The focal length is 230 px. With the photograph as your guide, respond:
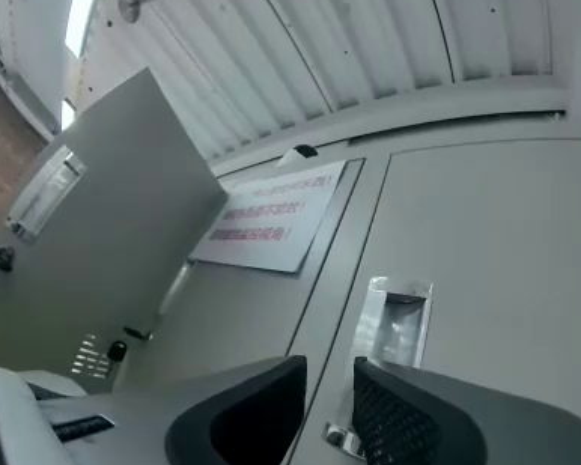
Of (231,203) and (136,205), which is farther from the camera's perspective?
(231,203)

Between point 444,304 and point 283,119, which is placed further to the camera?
point 283,119

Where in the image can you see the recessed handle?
(395, 318)

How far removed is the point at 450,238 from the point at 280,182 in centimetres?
23.3

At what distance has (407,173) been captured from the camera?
0.19 meters

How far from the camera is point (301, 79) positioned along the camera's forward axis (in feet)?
4.01

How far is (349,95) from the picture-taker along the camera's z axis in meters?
1.18

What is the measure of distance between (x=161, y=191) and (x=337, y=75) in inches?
48.26

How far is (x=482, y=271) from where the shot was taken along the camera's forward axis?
101mm

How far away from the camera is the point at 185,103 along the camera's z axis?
175.6 centimetres

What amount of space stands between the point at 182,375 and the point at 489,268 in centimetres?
26.6

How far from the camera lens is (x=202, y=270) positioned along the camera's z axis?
0.29 meters

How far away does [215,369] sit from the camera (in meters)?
0.17

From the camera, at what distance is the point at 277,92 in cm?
137.5

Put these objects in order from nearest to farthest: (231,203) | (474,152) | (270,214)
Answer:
(474,152) < (270,214) < (231,203)

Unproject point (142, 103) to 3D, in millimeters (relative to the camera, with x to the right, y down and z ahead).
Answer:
(-203, -172, 265)

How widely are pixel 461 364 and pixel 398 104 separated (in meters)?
1.23

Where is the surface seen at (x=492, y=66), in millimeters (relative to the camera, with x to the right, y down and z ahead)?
(897, -802, 669)
